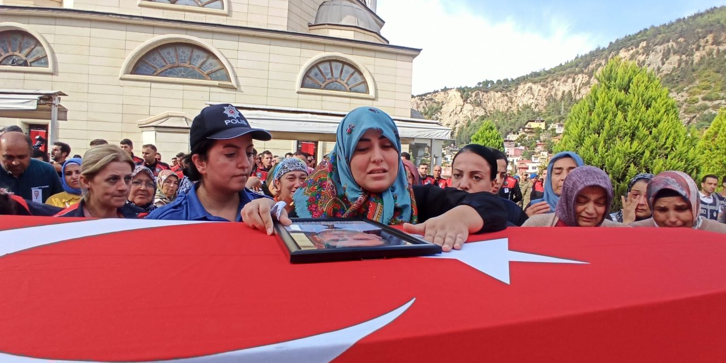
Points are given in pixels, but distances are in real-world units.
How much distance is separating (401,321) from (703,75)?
107 metres

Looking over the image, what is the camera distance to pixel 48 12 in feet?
43.6

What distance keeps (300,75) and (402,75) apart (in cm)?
430

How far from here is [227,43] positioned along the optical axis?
48.5ft

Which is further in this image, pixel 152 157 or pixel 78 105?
pixel 78 105

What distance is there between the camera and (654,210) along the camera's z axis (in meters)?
2.50

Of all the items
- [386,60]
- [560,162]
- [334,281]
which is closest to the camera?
[334,281]

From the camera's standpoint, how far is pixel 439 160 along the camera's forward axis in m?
14.1

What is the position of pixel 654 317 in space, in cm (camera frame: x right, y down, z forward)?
(54, 25, 71)

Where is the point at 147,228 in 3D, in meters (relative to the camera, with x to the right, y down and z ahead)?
(-0.64, 0.14, 1.14)

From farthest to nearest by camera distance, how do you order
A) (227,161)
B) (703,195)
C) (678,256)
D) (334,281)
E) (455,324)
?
1. (703,195)
2. (227,161)
3. (678,256)
4. (334,281)
5. (455,324)

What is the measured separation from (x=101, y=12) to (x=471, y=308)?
17174 mm

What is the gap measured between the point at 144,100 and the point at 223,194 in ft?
48.5

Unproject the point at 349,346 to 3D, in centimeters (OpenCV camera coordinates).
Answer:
(-2, 23, 53)

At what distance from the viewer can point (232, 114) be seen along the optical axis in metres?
1.71

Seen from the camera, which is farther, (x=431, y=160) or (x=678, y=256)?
(x=431, y=160)

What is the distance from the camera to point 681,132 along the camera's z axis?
7645mm

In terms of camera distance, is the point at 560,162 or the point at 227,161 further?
the point at 560,162

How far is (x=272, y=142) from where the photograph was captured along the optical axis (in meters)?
15.1

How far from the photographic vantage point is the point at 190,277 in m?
0.73

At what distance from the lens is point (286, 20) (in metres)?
16.4

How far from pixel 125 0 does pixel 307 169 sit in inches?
606

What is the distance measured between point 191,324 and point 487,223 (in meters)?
0.93
